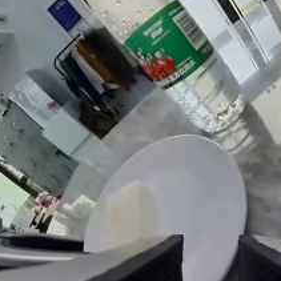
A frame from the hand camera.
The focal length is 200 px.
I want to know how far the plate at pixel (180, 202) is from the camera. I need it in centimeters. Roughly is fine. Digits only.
16
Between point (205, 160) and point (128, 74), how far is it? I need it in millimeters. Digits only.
2692
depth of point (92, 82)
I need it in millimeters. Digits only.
2566
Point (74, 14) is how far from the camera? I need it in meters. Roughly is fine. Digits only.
2.62
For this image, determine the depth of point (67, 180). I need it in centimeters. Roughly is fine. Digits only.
321
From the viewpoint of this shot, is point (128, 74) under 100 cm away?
no
